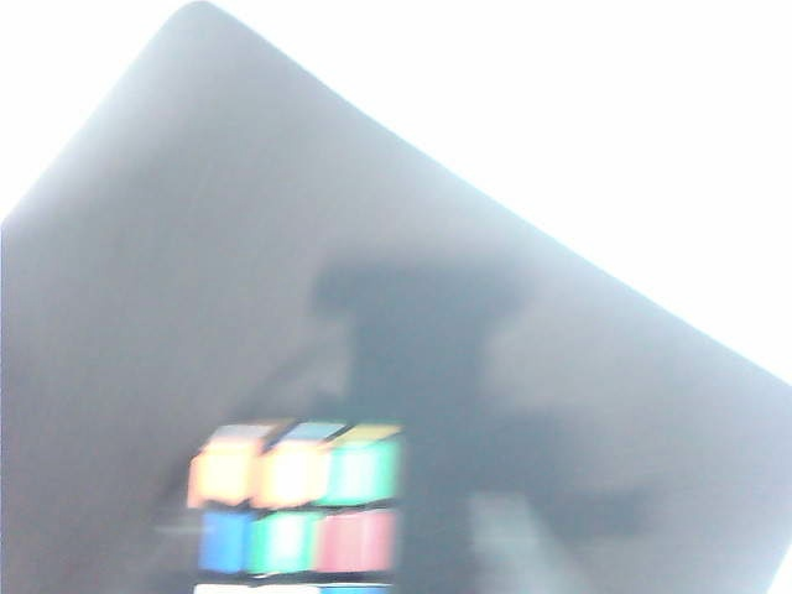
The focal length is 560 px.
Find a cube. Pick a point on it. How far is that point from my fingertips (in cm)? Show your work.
Where the fingertips would meet: pixel (350, 514), depth ≈ 9.6 cm
Cube: pixel (285, 535), depth ≈ 16.8 cm
Forward = object depth - fingertip depth = 16.8 - 9.6 = 7.2 cm
Right of the fingertips ≈ -2.6 cm
Down from the fingertips ≈ 3.4 cm
Total distance = √(forward² + right² + down²) = √(7.2² + (-2.6)² + 3.4²) = 8.4 cm
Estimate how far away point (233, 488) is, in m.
0.168
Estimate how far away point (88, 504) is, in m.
0.222
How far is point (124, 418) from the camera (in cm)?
22.7
